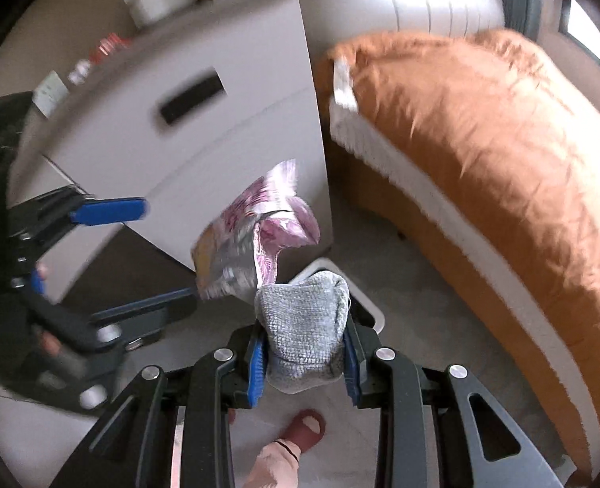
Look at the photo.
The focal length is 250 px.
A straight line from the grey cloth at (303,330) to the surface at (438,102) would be 524 mm long.
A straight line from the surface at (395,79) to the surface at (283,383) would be 589 mm long.
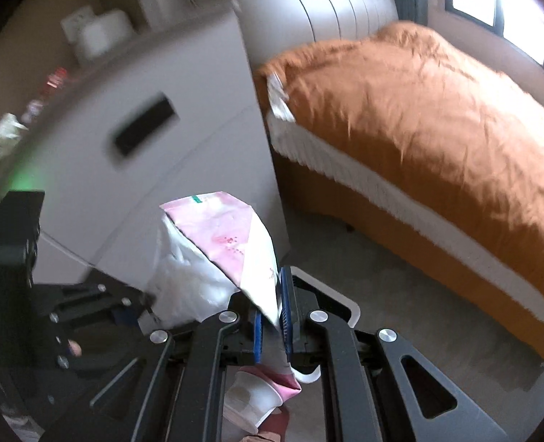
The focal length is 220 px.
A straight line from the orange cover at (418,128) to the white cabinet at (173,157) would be 445 mm long.
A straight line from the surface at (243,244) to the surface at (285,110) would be 423 mm long.
